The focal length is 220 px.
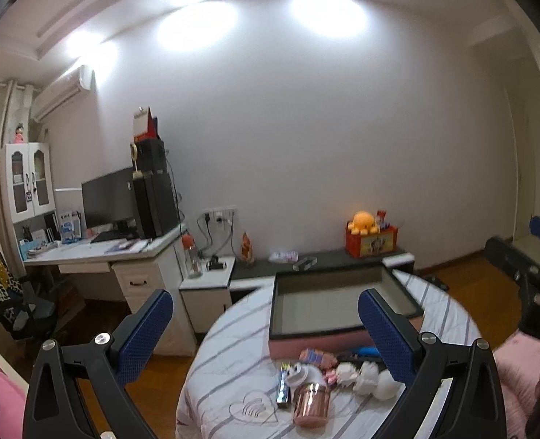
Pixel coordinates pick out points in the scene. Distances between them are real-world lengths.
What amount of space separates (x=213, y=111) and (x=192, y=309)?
126.3 cm

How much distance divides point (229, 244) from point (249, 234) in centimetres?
16.1

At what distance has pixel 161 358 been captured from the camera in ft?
3.66

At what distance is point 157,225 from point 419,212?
74.60 inches

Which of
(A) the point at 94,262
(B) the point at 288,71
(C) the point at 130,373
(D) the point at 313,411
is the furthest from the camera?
(B) the point at 288,71

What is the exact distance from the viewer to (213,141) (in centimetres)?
138.1

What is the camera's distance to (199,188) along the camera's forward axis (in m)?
1.45

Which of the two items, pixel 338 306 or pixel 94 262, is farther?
pixel 94 262

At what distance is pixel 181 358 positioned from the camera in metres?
1.13

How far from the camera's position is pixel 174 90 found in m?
1.29

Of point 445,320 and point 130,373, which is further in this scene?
point 445,320

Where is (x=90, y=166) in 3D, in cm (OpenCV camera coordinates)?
(-146.9, -45.0, 137.1)

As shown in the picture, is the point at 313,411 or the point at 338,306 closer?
the point at 313,411

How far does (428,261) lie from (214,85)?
2.23 meters

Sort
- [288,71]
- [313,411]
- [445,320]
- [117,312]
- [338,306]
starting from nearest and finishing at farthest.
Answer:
[313,411]
[445,320]
[338,306]
[288,71]
[117,312]

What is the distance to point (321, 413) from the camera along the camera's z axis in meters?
0.19

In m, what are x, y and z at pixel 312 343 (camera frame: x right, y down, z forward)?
(0.070, 0.200, 0.318)

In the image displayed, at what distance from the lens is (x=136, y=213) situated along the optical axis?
1.12 m

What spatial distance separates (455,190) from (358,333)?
1986 mm

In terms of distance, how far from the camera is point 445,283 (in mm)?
1423

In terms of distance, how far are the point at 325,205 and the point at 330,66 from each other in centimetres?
101.5

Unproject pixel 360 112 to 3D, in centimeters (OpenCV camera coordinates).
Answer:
(64.1, -75.5, 135.9)

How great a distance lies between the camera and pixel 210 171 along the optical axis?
1424mm
